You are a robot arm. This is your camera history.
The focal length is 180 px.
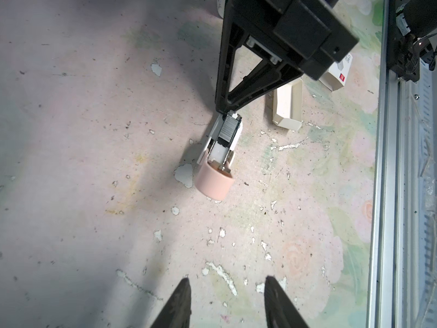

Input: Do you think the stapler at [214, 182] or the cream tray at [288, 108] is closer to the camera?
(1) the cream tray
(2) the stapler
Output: 2
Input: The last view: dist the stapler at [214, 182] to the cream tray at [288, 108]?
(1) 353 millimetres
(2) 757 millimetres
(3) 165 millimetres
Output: 3
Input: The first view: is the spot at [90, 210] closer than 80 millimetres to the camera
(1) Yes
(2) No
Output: 2
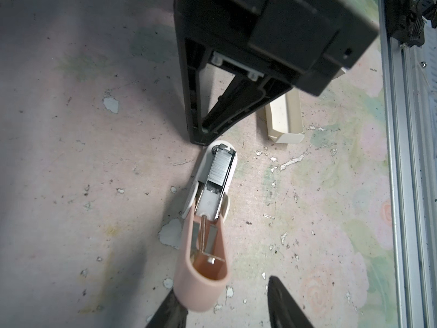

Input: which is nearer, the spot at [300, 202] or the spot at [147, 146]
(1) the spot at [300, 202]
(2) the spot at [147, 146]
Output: 2
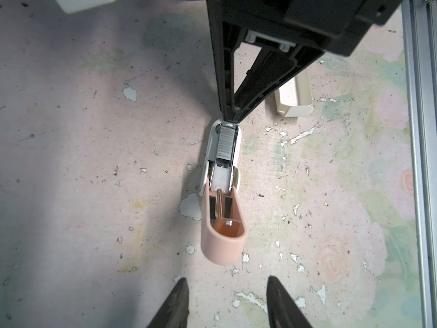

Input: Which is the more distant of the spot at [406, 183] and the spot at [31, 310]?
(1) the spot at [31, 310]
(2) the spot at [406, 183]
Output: 2
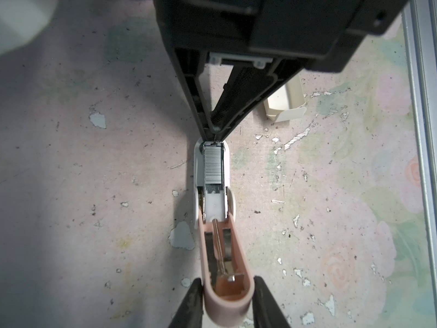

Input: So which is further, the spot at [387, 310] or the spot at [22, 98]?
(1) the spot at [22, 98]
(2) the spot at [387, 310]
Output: 2
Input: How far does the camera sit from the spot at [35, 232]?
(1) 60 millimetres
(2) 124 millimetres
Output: 2
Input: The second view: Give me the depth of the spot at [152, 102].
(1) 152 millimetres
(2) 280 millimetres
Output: 1
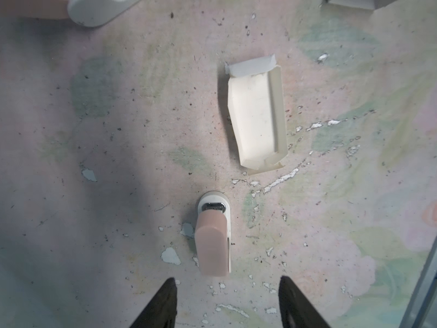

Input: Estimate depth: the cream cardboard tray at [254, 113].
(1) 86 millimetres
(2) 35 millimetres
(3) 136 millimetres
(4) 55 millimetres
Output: 3
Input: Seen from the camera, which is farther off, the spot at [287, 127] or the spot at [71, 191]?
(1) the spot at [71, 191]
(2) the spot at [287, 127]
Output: 1
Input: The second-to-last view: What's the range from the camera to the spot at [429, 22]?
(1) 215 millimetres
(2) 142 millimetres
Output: 1
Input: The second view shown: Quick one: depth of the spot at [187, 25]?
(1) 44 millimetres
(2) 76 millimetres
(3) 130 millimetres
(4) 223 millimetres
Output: 2
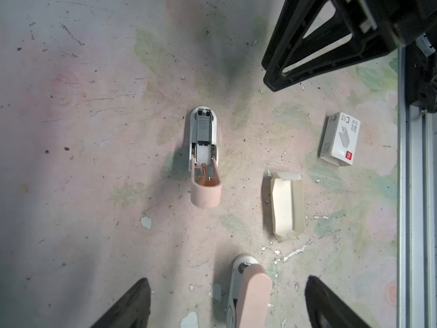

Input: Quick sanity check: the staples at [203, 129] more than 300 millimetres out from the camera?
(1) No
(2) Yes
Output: 1
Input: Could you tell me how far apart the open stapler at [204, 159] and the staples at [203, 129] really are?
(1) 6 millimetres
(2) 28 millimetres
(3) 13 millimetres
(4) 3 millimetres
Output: 2
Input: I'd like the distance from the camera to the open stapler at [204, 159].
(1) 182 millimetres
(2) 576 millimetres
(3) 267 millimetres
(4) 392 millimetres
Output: 1
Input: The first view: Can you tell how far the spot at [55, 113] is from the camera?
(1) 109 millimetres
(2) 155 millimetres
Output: 2
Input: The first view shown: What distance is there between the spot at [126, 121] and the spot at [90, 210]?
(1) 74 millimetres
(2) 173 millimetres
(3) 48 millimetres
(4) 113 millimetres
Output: 1
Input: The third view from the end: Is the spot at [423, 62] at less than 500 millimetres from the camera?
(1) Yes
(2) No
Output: 1
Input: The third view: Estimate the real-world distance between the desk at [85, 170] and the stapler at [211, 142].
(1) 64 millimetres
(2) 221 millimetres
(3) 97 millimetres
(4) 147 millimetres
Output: 3
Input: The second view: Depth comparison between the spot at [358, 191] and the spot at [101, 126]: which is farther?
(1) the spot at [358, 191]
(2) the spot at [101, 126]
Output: 1
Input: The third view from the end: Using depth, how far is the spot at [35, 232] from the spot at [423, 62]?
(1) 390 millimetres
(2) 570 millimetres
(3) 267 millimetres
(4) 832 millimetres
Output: 1
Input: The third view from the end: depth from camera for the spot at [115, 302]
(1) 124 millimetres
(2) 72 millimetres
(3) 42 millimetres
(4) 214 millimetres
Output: 1
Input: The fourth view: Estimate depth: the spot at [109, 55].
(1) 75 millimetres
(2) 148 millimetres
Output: 2
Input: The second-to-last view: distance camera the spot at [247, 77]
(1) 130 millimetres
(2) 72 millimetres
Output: 1
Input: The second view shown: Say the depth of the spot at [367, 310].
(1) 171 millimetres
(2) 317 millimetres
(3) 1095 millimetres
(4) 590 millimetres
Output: 1
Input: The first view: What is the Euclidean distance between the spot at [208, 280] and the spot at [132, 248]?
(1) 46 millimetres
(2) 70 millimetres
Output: 2
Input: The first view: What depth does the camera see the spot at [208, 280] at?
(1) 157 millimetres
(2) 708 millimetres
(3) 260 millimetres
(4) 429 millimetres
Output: 1
